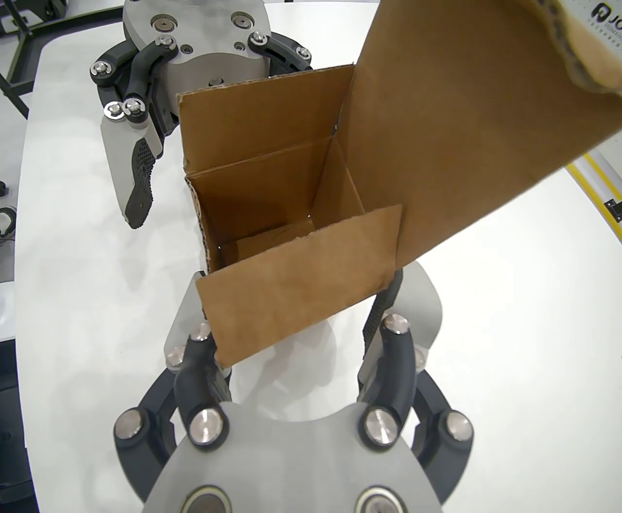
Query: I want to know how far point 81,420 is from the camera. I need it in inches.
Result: 5.5 inches
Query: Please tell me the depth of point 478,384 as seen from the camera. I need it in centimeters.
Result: 17.6 centimeters
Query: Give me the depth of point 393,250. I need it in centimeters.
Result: 8.7 centimeters
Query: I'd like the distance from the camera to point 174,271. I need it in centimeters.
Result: 18.1 centimeters
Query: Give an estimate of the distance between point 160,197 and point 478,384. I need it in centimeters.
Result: 30.0 centimeters
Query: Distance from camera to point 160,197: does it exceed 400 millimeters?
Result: no
